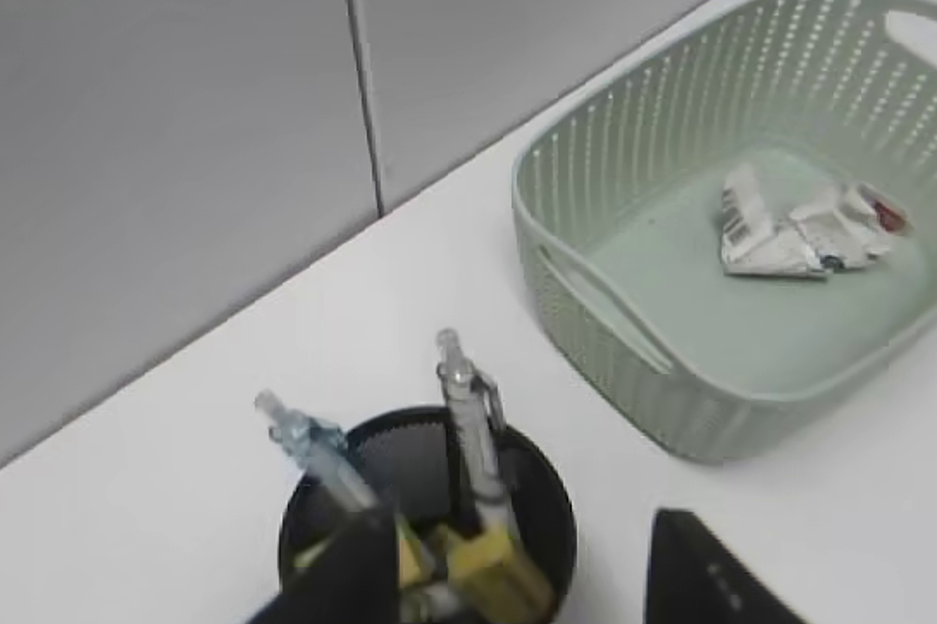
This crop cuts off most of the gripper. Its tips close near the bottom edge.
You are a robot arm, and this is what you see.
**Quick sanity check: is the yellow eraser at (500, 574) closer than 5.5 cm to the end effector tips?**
no

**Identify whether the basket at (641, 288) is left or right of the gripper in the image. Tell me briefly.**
right

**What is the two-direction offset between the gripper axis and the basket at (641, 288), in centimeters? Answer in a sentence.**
In the tool frame, pointing the fingers straight at the basket at (641, 288) calls for a shift of 6.1 cm to the right and 4.4 cm down.

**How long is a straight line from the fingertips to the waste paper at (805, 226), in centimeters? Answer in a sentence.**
That's about 32.1 cm.

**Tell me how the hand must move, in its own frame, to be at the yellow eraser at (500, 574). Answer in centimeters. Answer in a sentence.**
Move the gripper 0.4 cm to the left, 6.8 cm down and 9.7 cm forward.

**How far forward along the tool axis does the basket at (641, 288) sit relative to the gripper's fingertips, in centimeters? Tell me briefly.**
Roughly 28.6 cm.

